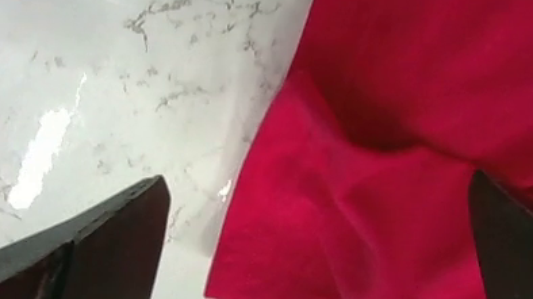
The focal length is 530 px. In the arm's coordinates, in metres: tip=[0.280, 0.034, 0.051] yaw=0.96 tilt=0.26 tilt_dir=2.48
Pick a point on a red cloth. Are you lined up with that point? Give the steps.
Red cloth: pixel (528, 12)
Going straight down, the gripper lands at: (314, 123)
Error right in the image ≈ 0.064 m
Error up in the image ≈ 0.038 m
Image right, in the arm's axes = (cos(yaw), sin(yaw)) = (cos(0.96), sin(0.96)) = (0.574, 0.819)
Image up, in the arm's axes = (-sin(yaw), cos(yaw)) = (-0.819, 0.574)
Move = error right · image right + error up · image up = 0.064 · (0.574, 0.819) + 0.038 · (-0.819, 0.574) = (0.006, 0.074) m
Target = tip + move = (0.280, 0.034) + (0.006, 0.074) = (0.286, 0.108) m
Distance to move = √(0.006² + 0.074²) = 0.074 m
Lined up (within 0.02 m)? 0.074 ≥ 0.02, so no
